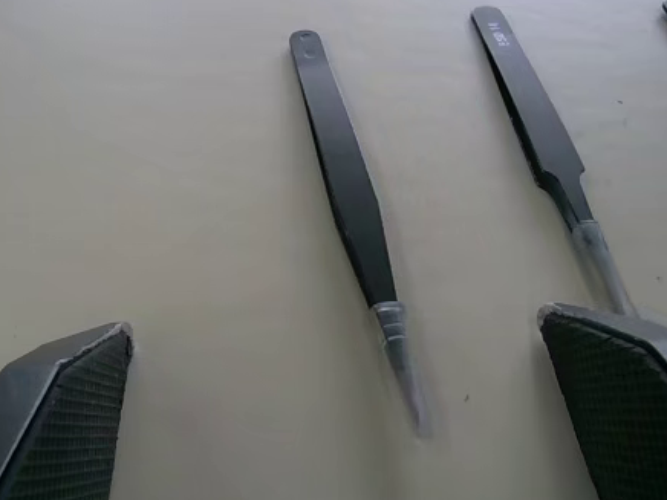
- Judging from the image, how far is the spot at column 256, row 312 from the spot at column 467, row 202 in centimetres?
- Approx. 5.0 cm
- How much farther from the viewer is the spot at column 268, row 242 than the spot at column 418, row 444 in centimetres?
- Approx. 2.3 cm
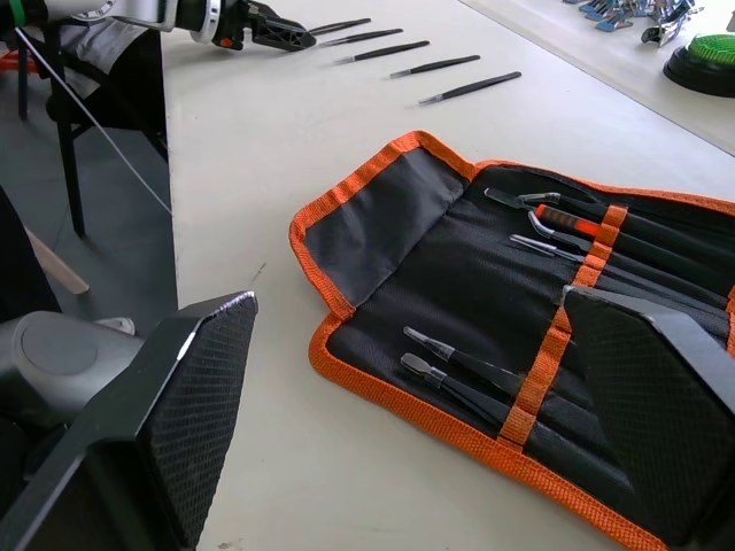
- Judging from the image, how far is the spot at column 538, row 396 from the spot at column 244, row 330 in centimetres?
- Approx. 13.1 cm
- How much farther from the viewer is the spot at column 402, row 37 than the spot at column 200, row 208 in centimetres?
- Approx. 20.4 cm
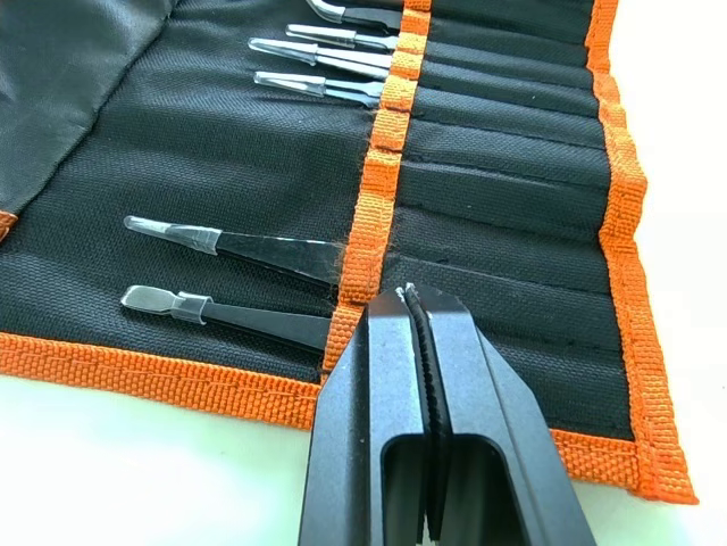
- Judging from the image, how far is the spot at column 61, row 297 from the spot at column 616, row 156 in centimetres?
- Approx. 15.1 cm
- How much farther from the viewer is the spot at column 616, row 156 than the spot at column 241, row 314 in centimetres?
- Approx. 2.9 cm
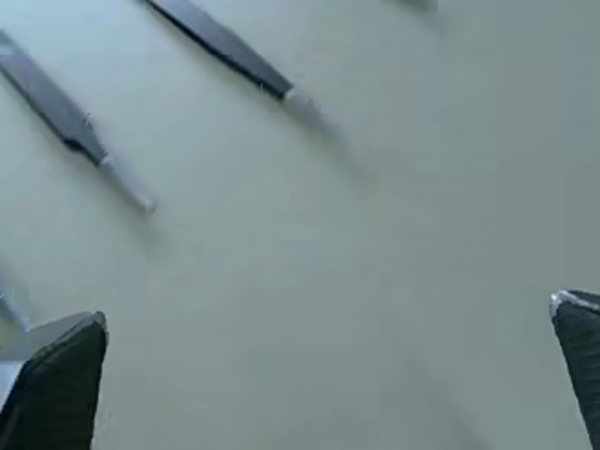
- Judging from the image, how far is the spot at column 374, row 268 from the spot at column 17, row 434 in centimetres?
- Approx. 10.1 cm
